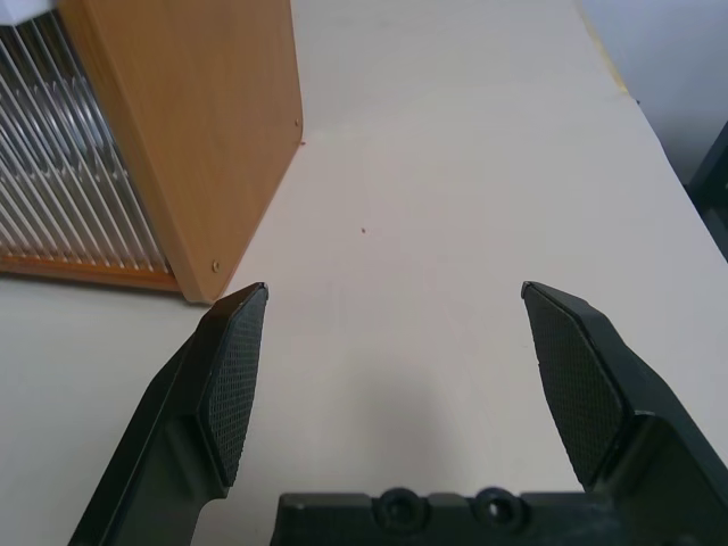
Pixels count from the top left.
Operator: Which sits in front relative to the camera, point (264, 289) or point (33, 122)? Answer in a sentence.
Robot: Pretty sure it's point (264, 289).
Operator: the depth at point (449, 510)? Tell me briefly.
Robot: Estimated at 62 mm.
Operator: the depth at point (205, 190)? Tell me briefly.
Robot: 187 mm, roughly.
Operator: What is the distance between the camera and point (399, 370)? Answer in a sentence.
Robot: The depth is 181 mm.
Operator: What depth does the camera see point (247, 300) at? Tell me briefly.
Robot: Maybe 93 mm.
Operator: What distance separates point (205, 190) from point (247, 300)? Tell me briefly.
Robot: Somewhere around 110 mm.
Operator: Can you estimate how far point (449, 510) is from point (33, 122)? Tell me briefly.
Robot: 177 mm or so.
